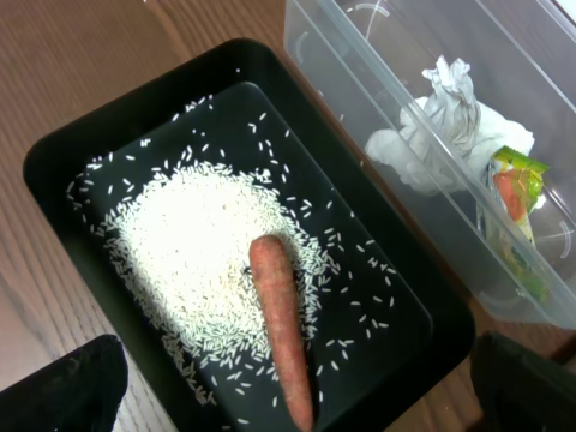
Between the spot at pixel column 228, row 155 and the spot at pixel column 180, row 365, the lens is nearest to the spot at pixel column 180, row 365.
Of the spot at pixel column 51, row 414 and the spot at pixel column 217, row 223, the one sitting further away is the spot at pixel column 217, row 223.
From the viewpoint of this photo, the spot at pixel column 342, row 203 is 0.30 m away.
